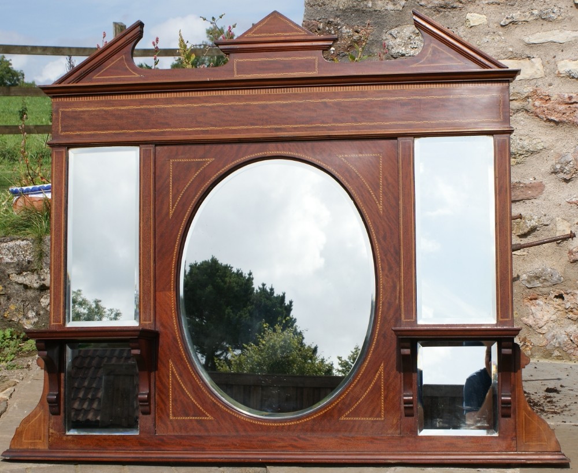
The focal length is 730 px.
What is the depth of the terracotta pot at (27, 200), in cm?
505.9
